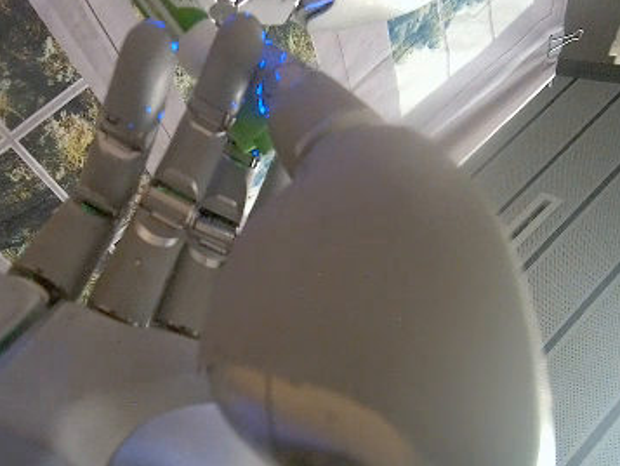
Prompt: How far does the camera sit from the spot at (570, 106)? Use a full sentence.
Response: From the lens, the spot at (570, 106) is about 207.9 cm away.

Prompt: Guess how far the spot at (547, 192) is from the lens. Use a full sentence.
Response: The distance from the camera to the spot at (547, 192) is 179.6 cm.

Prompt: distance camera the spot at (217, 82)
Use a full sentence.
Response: Along the camera's viewing axis, the spot at (217, 82) is 10.8 cm out.

